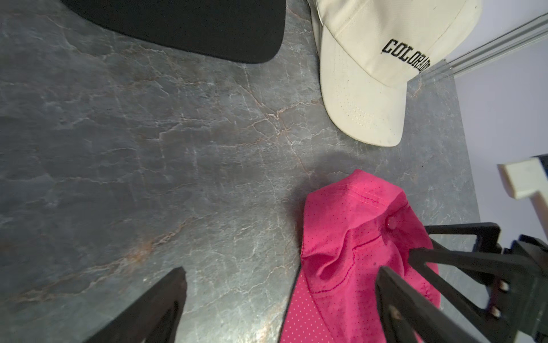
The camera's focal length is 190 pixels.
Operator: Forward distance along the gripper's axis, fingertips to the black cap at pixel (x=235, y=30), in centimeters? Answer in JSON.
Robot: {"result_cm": 12}
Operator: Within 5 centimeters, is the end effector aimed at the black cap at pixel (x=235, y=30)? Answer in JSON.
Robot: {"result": false}
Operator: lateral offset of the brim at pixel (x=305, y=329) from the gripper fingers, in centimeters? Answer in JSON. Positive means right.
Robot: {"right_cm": 3}
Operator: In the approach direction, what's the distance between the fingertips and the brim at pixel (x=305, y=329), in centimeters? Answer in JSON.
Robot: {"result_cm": 3}
